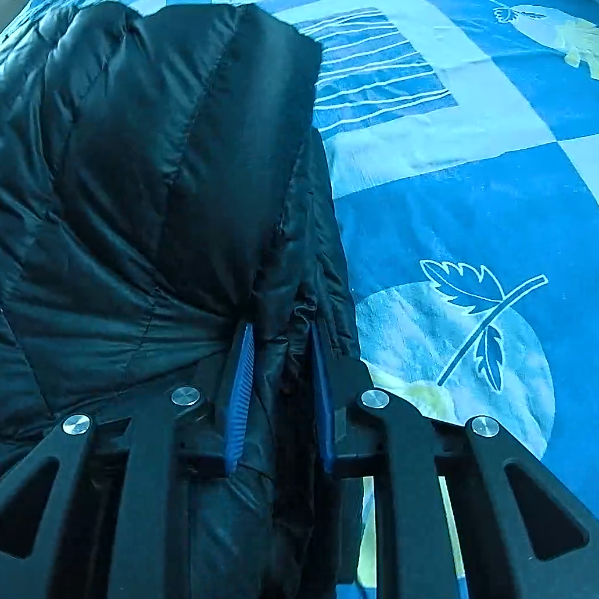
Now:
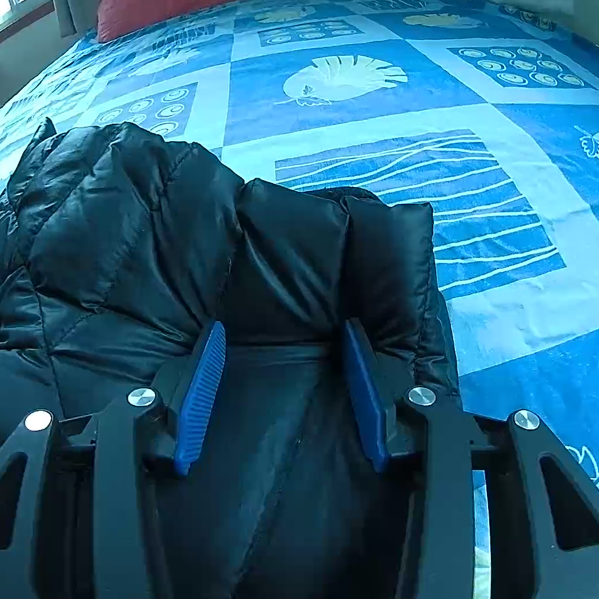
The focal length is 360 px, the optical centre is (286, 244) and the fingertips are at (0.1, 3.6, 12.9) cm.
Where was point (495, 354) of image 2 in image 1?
[377, 177]
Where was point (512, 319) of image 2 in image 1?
[396, 148]
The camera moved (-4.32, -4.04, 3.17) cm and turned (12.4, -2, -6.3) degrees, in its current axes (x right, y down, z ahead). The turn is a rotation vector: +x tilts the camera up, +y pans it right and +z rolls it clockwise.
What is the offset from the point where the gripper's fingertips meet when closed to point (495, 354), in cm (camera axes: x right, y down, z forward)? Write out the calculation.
Same point in image 1: (377, 177)
Lens distortion: too large to triangulate
Depth by eye ≈ 13.6 cm
Right of the camera ≈ 9.3 cm
Down from the camera ≈ 4.9 cm
Offset = (right, down, depth) - fingertips = (9.3, 4.9, 13.6) - (0.1, 3.6, 12.9) = (9.2, 1.3, 0.7) cm
Would closing now pinch that exact spot? no
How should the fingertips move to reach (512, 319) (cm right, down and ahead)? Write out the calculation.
Same point in image 1: (396, 148)
Lens distortion: too large to triangulate
Depth by eye ≈ 14.4 cm
Right of the camera ≈ 10.7 cm
Down from the camera ≈ 3.6 cm
Offset = (right, down, depth) - fingertips = (10.7, 3.6, 14.4) - (0.1, 3.6, 12.9) = (10.6, 0.0, 1.5) cm
Would closing now pinch that exact spot? no
